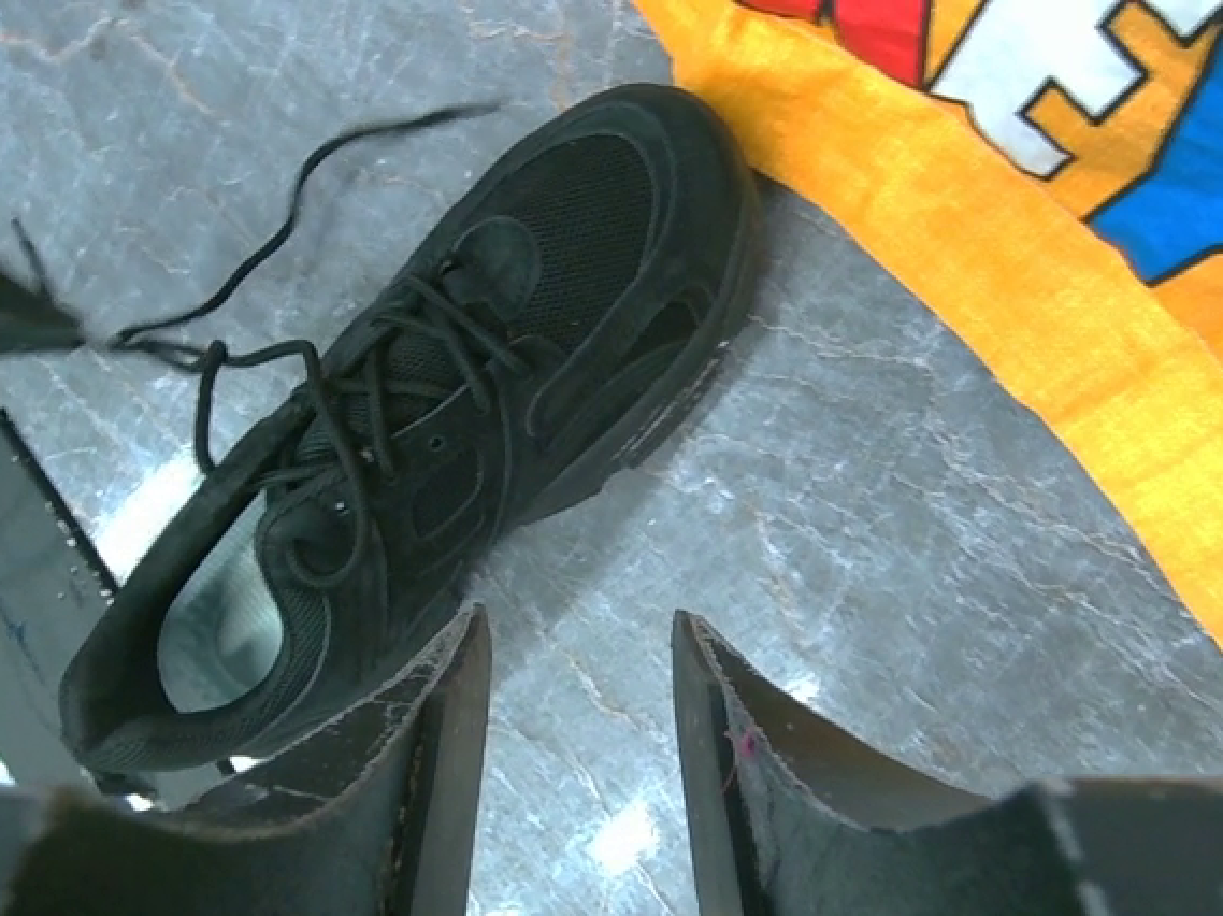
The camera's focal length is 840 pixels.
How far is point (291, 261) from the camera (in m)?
0.348
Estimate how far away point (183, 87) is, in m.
0.363
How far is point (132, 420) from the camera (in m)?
0.385
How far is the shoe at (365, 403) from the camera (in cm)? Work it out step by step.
True span ≈ 24.6 cm
Endpoints: (75, 656), (706, 107)
Span in pixels = sqrt((706 - 75)^2 + (656 - 107)^2) = 836 px
Distance = focal length * true span / span in pixels = 840 * 24.6 / 836 = 24.7 cm
